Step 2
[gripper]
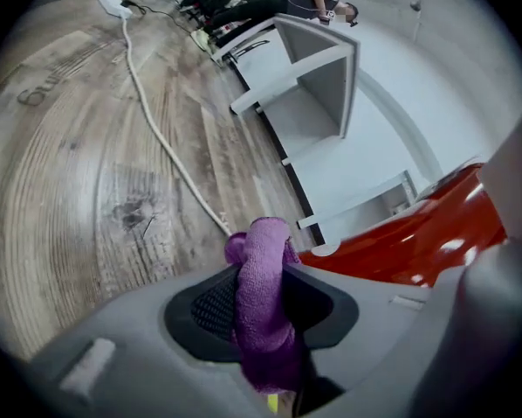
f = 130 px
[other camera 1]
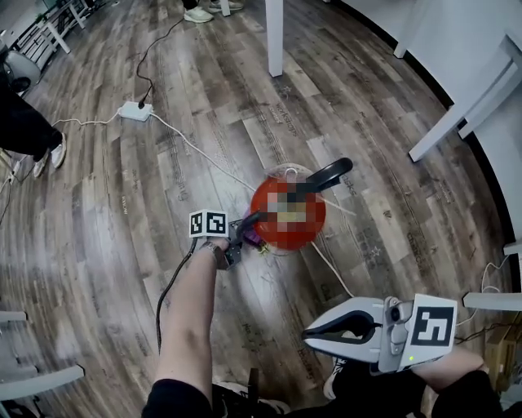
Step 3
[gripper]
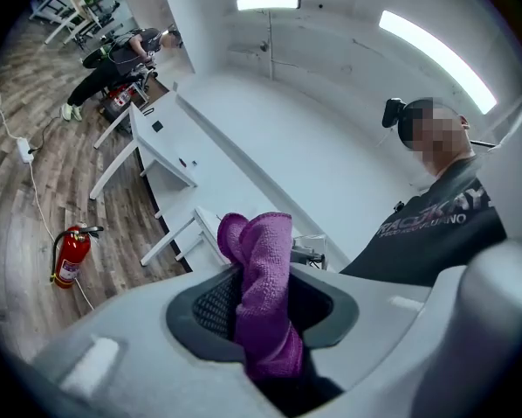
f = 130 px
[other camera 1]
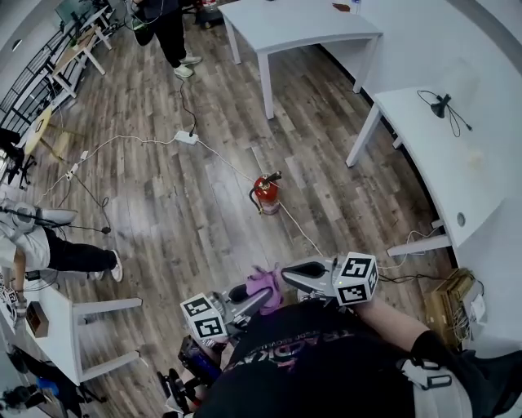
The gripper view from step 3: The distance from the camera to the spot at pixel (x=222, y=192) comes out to 61.5 in.
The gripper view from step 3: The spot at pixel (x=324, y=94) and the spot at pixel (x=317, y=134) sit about 30.7 in from each other.
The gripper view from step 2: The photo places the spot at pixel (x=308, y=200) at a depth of 50.6 in.
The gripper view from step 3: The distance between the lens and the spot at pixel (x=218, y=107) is 70.6 in.
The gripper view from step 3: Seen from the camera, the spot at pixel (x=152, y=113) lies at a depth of 86.8 in.
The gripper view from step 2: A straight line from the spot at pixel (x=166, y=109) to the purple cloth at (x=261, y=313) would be 13.5 in long.
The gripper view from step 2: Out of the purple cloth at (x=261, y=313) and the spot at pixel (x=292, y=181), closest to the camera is the purple cloth at (x=261, y=313).
